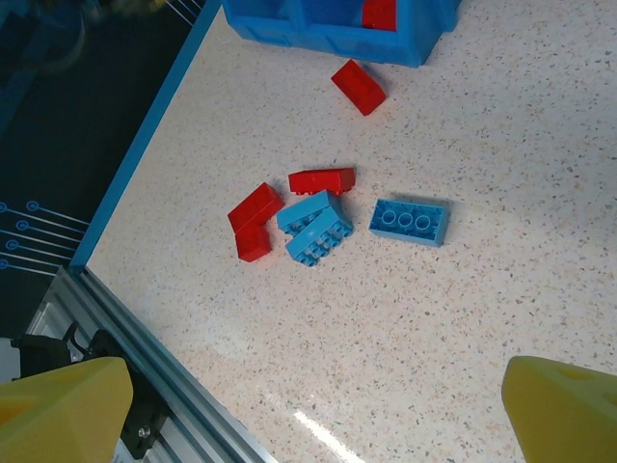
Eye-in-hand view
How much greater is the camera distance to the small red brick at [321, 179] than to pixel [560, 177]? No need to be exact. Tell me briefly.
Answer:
9 centimeters farther.
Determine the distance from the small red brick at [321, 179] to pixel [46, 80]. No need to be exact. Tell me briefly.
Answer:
I'd say 51 centimeters.
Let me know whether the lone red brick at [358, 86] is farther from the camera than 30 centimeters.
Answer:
yes
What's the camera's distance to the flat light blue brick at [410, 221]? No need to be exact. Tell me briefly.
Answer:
Roughly 34 centimeters from the viewpoint.
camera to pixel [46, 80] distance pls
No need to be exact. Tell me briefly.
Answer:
Roughly 59 centimeters.
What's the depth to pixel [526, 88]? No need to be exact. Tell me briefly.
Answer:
Around 33 centimeters.
